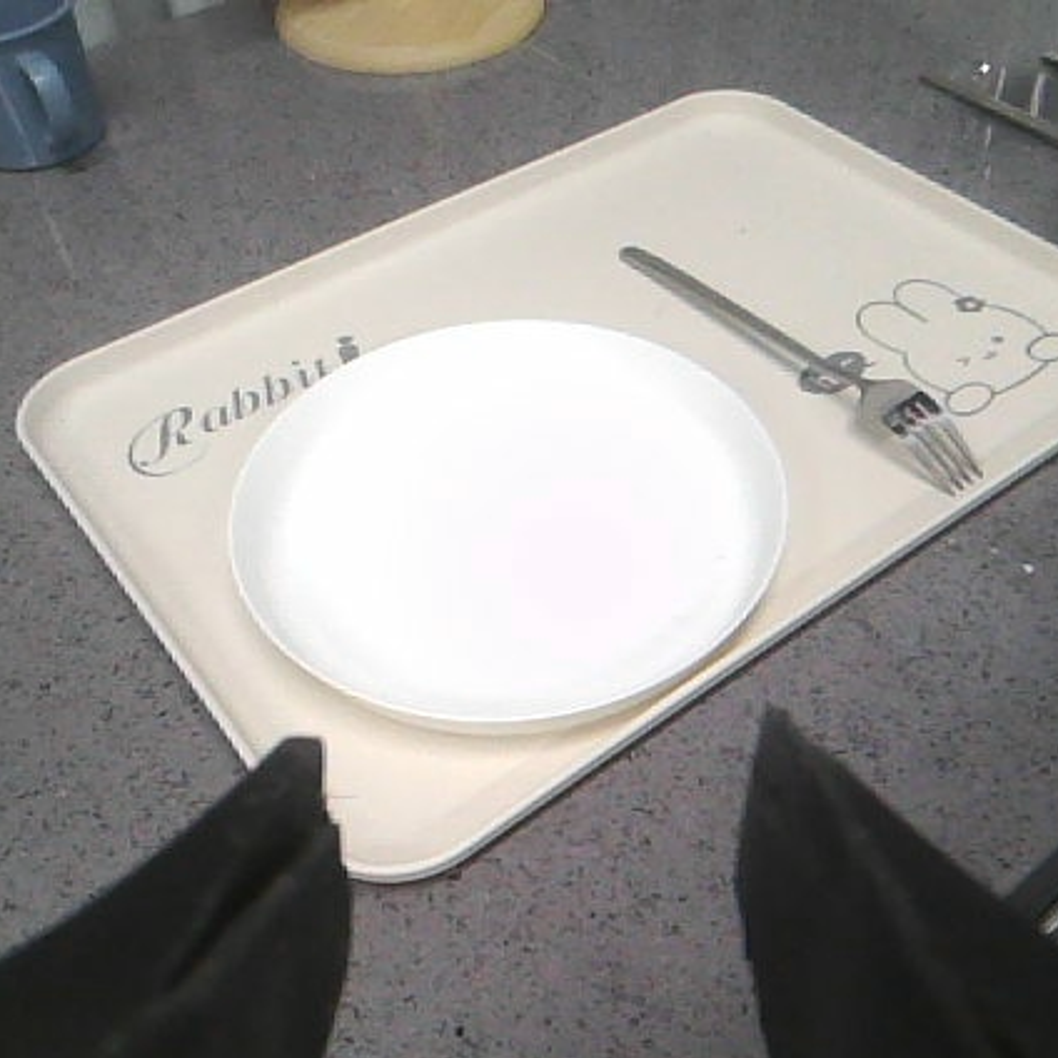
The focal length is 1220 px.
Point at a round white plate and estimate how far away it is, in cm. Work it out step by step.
Location: (510, 522)
Opposite edges: (230, 526), (784, 526)
Apparent size = 784 - 230 = 554 px
Real size ≈ 18.0 cm
Depth = focal length * real size / apparent size = 1220 * 18.0 / 554 = 39.6 cm
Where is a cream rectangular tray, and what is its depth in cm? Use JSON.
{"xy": [859, 255], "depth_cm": 51.2}
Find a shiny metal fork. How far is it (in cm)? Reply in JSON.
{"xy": [892, 405], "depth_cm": 43.0}
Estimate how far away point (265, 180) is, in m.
0.577
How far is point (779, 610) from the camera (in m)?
0.386
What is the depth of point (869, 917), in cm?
9.0
